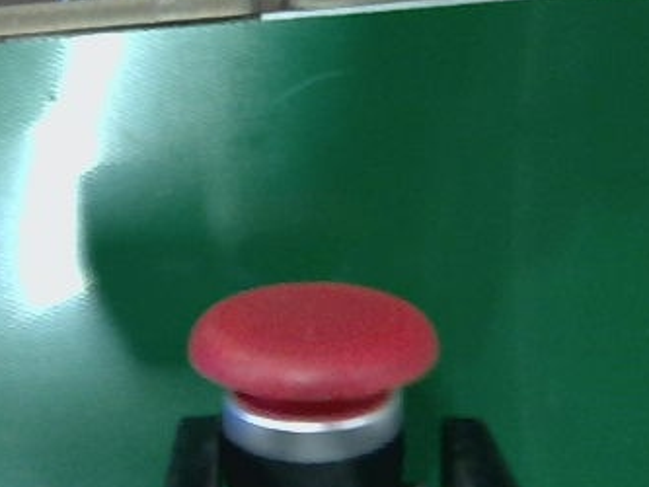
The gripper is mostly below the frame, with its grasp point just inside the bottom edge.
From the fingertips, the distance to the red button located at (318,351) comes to 0.031 metres.
